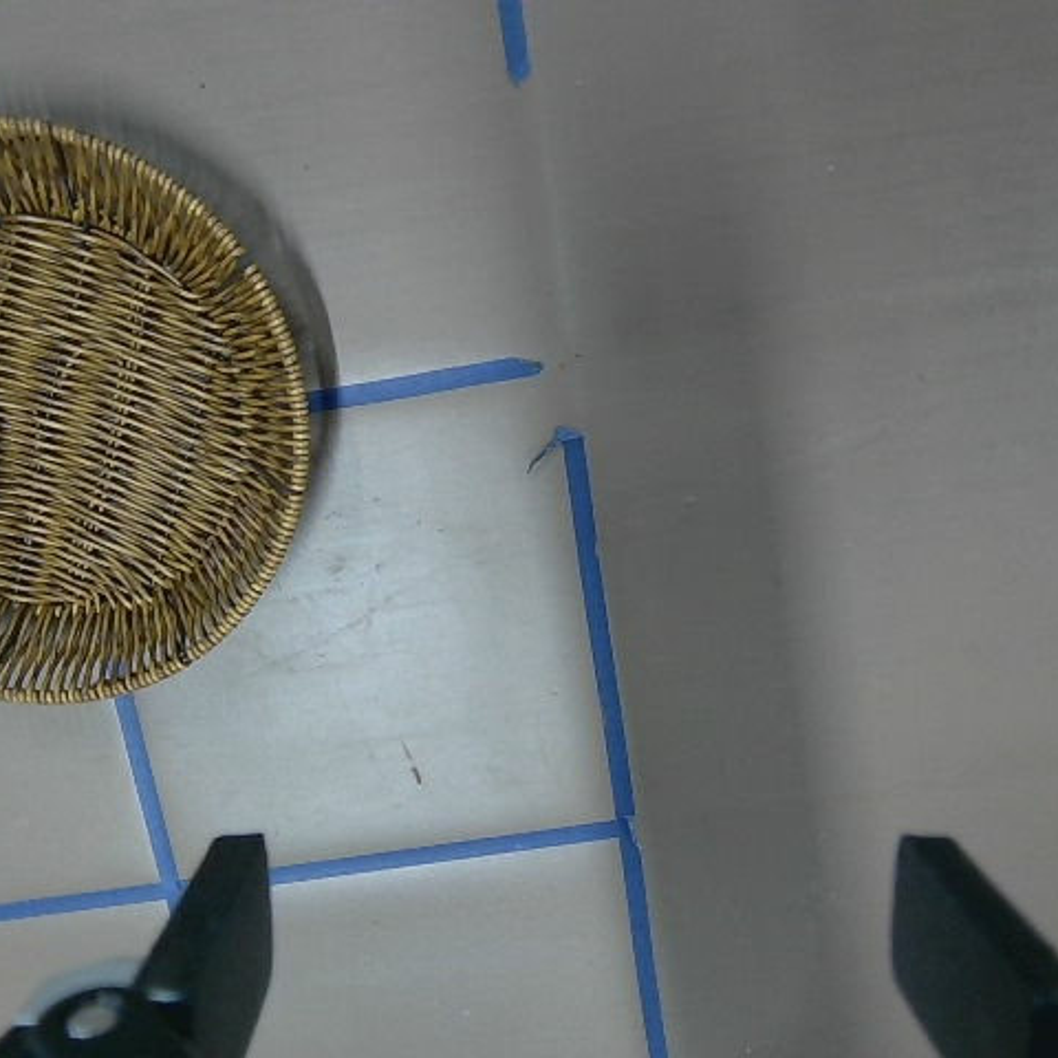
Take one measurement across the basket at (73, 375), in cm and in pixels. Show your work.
True size ≈ 25.6 cm
Opposite edges: (38, 122), (38, 702)
Size in the image = 702 − 122 = 580 px
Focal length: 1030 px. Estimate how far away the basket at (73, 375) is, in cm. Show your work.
Depth = focal length × true size ÷ size in the image = 1030 × 25.6 ÷ 580 = 45.5 cm
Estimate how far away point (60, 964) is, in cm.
56.0
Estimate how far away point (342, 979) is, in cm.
55.7
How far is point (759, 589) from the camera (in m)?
0.50
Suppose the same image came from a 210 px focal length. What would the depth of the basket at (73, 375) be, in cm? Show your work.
Depth = focal length × true size ÷ size in the image = 210 × 25.6 ÷ 580 = 9.3 cm
